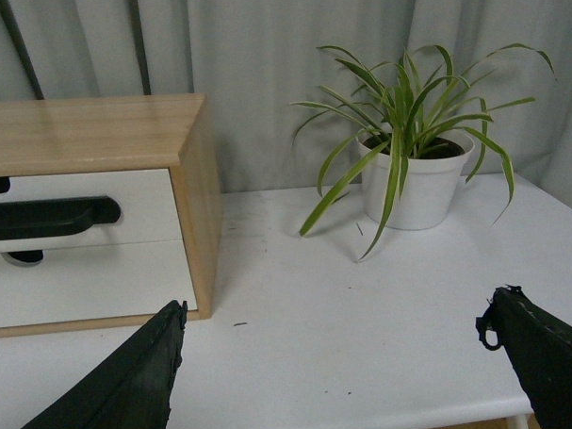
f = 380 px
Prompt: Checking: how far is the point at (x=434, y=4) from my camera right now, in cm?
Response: That's 57.1 cm.

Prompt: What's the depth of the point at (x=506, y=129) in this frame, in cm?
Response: I'd estimate 70.4 cm.

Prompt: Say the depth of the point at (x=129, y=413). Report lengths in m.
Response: Depth: 0.073 m.

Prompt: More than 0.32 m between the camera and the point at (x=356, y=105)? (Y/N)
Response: Y

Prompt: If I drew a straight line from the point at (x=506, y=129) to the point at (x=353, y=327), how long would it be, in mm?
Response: Estimated: 519 mm.

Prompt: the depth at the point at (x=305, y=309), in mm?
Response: About 473 mm.

